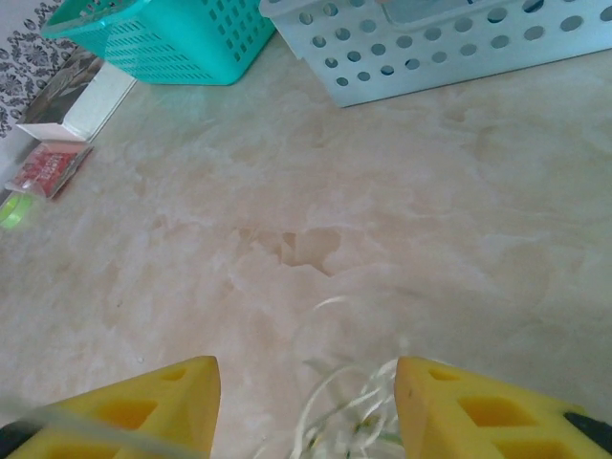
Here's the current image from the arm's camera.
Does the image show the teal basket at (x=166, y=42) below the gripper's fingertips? No.
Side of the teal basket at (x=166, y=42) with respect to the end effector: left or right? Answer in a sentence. I'd say left.
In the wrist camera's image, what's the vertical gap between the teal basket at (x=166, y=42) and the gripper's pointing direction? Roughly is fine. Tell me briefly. 8 centimeters up in the tool frame.
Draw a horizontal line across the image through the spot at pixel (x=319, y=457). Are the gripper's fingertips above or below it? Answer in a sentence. The gripper's fingertips appear above the spot at pixel (x=319, y=457) in the image.
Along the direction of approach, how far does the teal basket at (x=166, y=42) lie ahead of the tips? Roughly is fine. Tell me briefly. Around 27 centimeters forward.
